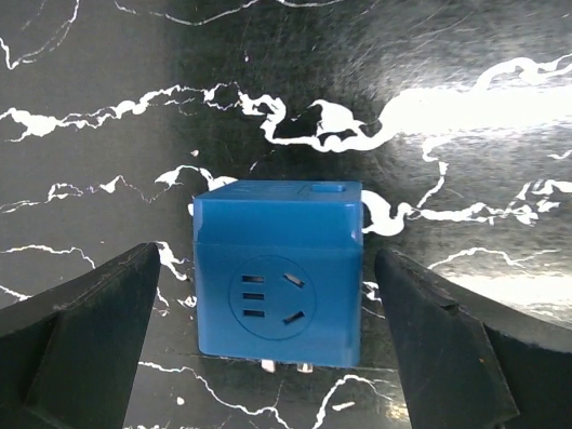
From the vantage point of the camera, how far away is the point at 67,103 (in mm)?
210

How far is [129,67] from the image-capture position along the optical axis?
201 millimetres

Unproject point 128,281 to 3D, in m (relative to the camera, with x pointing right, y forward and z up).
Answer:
(-0.046, 0.121, -0.019)

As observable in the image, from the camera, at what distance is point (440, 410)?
100 mm

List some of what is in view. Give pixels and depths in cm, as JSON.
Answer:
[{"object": "blue cube plug", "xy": [279, 272], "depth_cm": 14.4}]

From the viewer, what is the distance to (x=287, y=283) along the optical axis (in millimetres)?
144

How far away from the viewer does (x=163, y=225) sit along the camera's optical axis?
8.41 inches

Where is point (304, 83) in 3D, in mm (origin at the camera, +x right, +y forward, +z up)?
(8, 189, 59)

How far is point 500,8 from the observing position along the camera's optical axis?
0.17 meters

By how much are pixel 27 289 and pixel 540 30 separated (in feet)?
0.93

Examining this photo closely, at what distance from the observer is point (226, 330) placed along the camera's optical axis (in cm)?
15.2

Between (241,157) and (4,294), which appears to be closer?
(241,157)

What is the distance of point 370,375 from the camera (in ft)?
0.69

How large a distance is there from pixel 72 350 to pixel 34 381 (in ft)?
0.05

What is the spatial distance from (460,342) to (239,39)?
6.19 inches

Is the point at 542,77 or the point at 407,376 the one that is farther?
the point at 542,77
